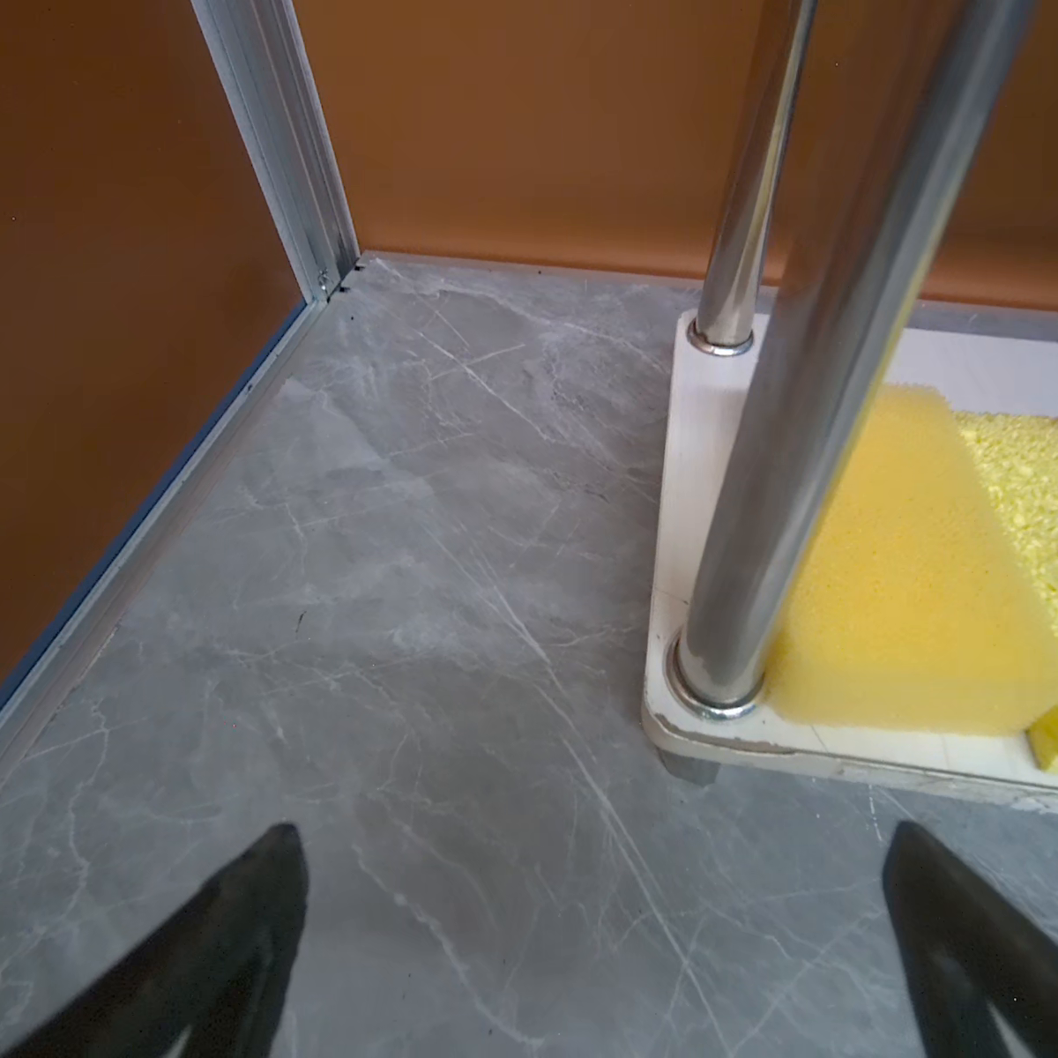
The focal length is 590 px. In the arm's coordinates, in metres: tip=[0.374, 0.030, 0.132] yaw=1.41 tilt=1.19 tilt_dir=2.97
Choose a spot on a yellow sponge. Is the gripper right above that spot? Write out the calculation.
Yellow sponge: pixel (915, 641)
Spot straight below the gripper: (584, 971)
Error right in the picture ≈ 0.084 m
Error up in the picture ≈ 0.053 m
Picture right, in the arm's axes = (cos(yaw), sin(yaw)) = (cos(1.41), sin(1.41)) = (0.160, 0.987)
Picture up, in the arm's axes = (-sin(yaw), cos(yaw)) = (-0.987, 0.160)
Move = error right × picture right + error up × picture up = 0.084 × (0.160, 0.987) + 0.053 × (-0.987, 0.160) = (-0.039, 0.091) m
Goal = tip + move = (0.374, 0.030) + (-0.039, 0.091) = (0.335, 0.121) m
Distance to move = √((-0.039)² + 0.091²) = 0.099 m
Lined up (within 0.02 m)? 0.099 ≥ 0.02, so no
